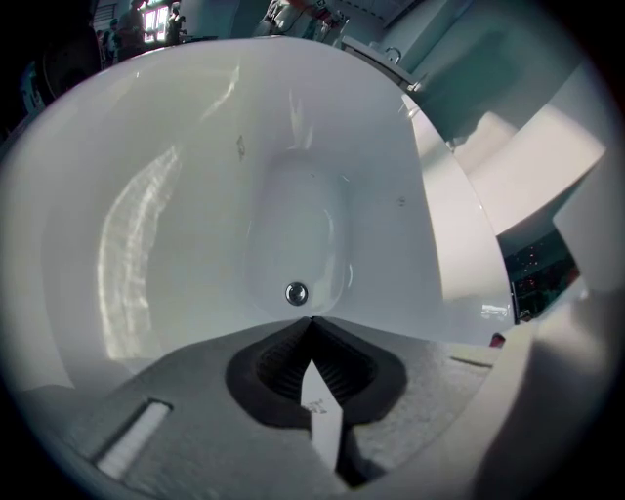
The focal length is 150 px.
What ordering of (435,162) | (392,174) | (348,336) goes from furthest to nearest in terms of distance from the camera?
(392,174) → (435,162) → (348,336)

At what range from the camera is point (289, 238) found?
0.476 metres

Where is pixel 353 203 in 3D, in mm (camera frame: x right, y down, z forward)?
(176, -192, 604)

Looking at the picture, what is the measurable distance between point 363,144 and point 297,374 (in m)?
0.770

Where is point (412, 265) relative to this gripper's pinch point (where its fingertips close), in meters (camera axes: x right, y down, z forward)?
(0.283, -0.005, 0.266)

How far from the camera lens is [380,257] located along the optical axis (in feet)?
1.508

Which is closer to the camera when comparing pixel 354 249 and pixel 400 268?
pixel 400 268

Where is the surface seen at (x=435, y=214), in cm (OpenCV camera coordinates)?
(36.2, -10.0, 35.4)

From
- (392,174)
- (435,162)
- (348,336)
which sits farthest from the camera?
(392,174)

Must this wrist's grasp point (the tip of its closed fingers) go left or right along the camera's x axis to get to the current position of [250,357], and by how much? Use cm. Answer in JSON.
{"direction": "left", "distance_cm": 3.4}

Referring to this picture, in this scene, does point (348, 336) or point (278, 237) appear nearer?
point (348, 336)

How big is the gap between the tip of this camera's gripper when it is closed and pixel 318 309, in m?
0.332

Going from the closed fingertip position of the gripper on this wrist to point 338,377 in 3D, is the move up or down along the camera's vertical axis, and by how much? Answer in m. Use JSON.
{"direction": "down", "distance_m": 0.026}

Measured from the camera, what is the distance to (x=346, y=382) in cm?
6.6

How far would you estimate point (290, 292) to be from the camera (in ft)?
1.349

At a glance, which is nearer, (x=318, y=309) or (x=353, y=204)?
(x=318, y=309)

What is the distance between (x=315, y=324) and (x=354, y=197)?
60.9 centimetres

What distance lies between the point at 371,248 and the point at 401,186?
24.9cm

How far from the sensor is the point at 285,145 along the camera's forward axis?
569mm

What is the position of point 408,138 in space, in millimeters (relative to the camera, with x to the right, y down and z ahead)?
(382, -435, 438)

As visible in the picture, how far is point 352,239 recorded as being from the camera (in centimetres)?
55.3

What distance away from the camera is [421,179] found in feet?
1.296

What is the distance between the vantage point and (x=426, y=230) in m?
0.366

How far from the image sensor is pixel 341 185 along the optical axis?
2.141 ft

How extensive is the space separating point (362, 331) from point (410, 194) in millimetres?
506

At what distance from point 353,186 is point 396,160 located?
217 millimetres

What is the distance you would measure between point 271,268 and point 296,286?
0.090 metres
